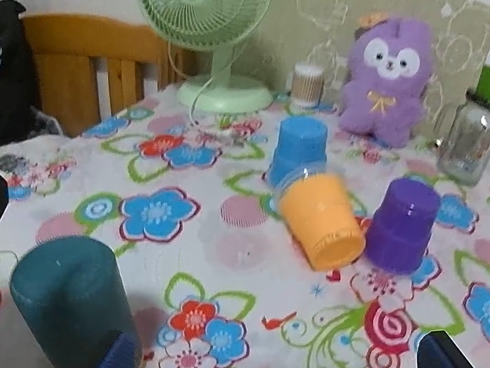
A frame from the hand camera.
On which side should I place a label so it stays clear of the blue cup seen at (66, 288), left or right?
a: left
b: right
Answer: b
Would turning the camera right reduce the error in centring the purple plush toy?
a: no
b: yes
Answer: b
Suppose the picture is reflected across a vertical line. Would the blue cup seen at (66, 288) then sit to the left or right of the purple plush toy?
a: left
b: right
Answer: b
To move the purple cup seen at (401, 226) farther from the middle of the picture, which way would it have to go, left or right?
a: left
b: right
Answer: b
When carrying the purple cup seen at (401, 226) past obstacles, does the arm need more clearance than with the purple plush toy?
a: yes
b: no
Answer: b
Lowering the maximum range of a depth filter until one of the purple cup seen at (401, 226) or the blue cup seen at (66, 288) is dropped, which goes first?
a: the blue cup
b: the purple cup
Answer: b
